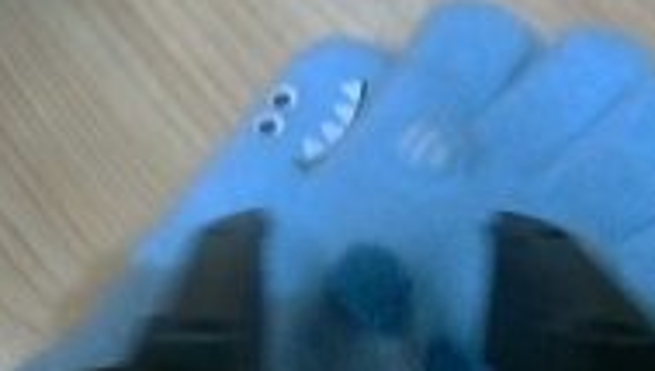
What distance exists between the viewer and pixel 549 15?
0.163 metres

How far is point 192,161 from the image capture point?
152 millimetres

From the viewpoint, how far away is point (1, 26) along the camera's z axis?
0.170m

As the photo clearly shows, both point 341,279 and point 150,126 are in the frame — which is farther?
point 150,126

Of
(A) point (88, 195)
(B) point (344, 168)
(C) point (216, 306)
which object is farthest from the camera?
(A) point (88, 195)

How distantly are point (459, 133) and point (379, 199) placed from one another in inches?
0.73

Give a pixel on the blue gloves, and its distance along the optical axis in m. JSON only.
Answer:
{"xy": [473, 175], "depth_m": 0.127}

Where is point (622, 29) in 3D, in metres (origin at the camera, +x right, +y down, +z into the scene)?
(0.061, -0.032, 0.160)

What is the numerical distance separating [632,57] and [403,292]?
7.0cm

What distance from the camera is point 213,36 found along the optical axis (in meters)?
0.165

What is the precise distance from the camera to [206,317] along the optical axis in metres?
0.073

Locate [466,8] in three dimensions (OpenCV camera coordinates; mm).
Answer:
(26, -34, 148)

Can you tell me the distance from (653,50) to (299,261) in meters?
0.096

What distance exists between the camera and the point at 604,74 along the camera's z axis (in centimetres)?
13.8

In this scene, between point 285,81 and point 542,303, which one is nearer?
point 542,303

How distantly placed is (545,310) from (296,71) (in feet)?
0.264

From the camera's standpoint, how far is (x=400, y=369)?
0.102 metres

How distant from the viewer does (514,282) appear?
87mm
